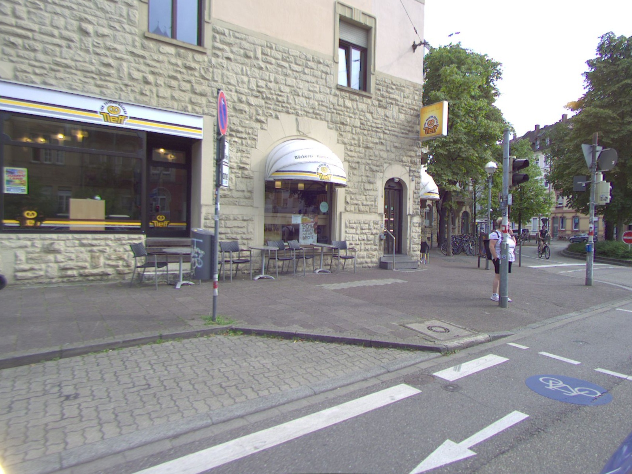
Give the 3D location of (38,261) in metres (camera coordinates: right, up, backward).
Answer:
(-5.21, -0.44, -7.61)

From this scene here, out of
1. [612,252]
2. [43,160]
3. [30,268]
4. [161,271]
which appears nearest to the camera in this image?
[30,268]

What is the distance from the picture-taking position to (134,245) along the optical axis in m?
7.81

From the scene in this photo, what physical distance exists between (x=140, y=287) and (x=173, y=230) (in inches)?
89.1

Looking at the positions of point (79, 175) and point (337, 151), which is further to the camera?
point (79, 175)

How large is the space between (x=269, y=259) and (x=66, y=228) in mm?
4377

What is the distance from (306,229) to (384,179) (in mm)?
3015

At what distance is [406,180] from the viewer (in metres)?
12.6

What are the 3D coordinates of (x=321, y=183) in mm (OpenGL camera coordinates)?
(181, 1531, -11651)

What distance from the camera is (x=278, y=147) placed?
10.0 meters

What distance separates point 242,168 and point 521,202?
133 feet

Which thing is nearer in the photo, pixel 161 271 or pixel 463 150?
pixel 161 271

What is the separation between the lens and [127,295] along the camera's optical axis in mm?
7018

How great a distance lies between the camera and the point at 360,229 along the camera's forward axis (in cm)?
1165

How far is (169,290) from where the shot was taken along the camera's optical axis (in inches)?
297

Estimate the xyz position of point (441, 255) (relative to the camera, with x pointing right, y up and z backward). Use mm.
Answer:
(6148, -886, -18980)

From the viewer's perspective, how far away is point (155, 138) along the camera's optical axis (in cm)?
931

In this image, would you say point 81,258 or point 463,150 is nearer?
point 81,258

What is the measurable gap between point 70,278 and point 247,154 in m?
4.54

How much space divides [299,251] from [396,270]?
307cm

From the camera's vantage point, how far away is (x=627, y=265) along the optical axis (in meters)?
17.2

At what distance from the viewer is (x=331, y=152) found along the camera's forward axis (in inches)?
396

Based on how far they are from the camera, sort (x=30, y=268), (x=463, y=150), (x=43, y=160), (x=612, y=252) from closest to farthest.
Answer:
(x=30, y=268) < (x=43, y=160) < (x=463, y=150) < (x=612, y=252)
